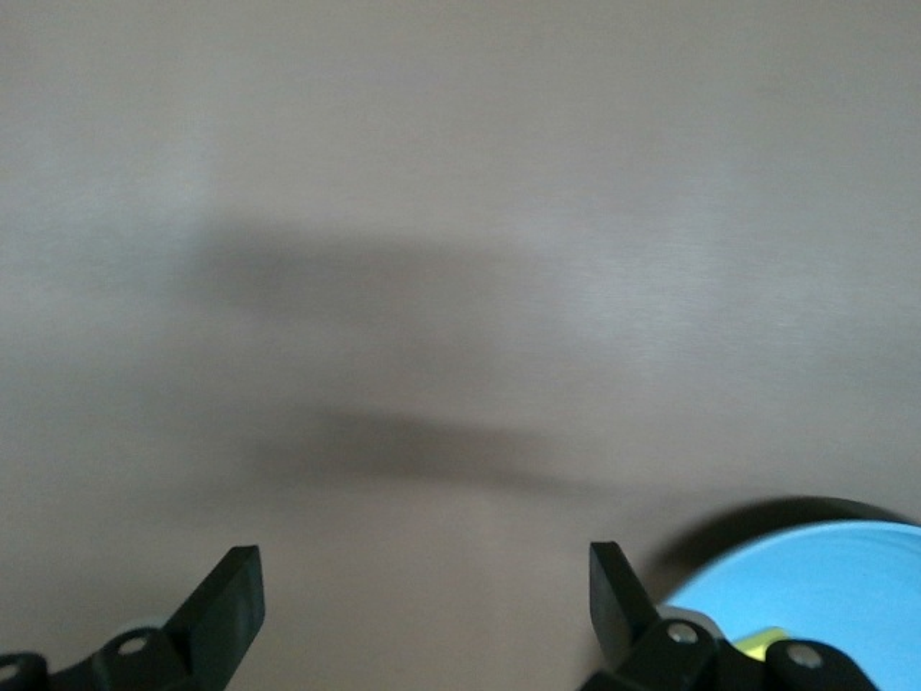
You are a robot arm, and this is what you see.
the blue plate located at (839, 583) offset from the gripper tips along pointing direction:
0.069 metres
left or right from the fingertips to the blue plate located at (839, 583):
right
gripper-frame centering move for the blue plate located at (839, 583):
right 0.175 metres; down 0.052 metres
